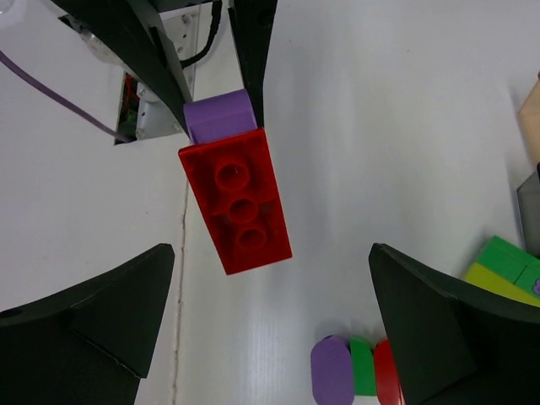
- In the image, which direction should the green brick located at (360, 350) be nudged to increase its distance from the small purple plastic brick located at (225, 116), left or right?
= right
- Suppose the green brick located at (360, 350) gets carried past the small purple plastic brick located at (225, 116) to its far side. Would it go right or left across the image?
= left
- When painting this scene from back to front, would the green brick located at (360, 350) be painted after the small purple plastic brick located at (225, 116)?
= no
